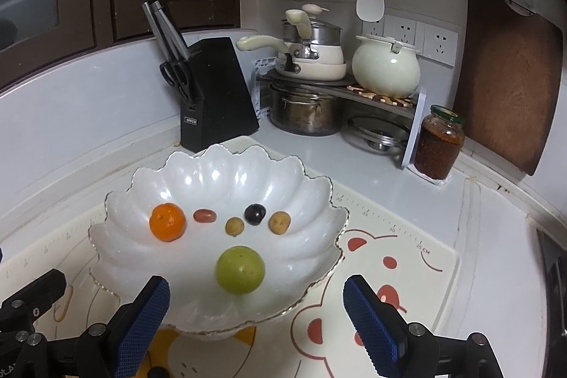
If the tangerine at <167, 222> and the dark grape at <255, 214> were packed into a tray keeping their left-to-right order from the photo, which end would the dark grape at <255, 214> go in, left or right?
right

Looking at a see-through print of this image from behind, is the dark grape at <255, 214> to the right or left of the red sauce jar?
right

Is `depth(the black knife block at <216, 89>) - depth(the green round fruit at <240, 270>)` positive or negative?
positive

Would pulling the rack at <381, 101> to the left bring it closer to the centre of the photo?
yes

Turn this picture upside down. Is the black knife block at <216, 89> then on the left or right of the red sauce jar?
right

